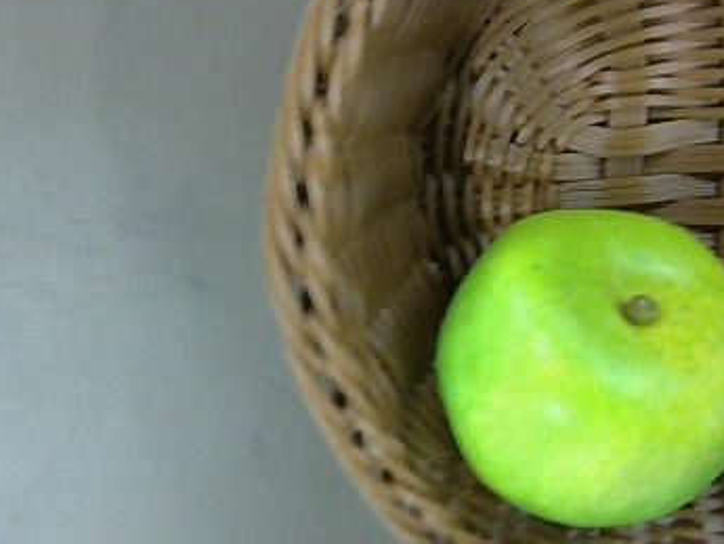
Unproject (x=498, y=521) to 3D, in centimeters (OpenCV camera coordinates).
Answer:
(3.7, 6.8, 26.3)

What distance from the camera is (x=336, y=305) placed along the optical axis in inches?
9.56

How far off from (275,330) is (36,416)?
0.084m

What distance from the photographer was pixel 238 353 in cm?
31.5

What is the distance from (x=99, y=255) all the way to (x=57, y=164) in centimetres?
3.0

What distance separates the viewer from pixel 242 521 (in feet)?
1.080

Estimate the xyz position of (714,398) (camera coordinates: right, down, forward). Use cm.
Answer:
(8.3, 3.0, 22.5)

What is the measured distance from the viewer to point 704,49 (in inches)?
10.86

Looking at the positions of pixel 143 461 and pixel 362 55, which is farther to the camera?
pixel 143 461

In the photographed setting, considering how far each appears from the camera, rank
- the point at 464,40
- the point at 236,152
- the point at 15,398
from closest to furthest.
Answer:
1. the point at 464,40
2. the point at 236,152
3. the point at 15,398

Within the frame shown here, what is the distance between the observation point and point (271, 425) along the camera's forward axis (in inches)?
12.61

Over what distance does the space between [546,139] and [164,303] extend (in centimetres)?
12.9

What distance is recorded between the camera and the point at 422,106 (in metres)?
0.278

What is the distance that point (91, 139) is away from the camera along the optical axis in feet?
0.991

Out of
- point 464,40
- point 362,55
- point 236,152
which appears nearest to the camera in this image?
point 362,55

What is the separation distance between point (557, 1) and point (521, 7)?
0.034ft

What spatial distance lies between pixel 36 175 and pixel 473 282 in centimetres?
14.4

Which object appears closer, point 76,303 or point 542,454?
point 542,454

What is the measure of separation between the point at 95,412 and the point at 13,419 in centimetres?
2.7

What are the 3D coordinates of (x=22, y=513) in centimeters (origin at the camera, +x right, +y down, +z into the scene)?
(-11.3, 8.1, 33.4)

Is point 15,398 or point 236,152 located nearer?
point 236,152

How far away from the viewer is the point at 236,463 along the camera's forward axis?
32.4cm

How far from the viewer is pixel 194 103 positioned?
0.297 metres
